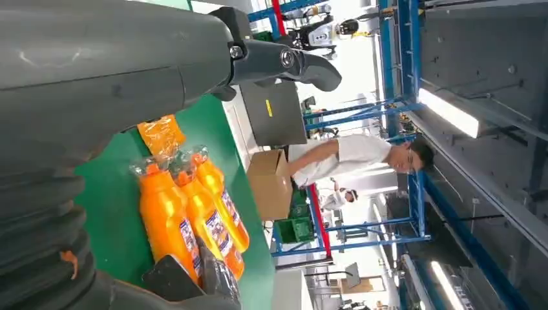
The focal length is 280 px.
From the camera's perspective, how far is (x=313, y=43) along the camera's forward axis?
9.569 ft

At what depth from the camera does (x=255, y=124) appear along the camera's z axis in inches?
46.31

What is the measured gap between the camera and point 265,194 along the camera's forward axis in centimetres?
100.0

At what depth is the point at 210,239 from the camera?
509 millimetres

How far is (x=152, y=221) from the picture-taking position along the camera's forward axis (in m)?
0.401

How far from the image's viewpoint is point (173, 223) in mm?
409

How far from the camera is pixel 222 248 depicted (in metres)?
0.549

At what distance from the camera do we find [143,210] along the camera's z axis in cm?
40.5
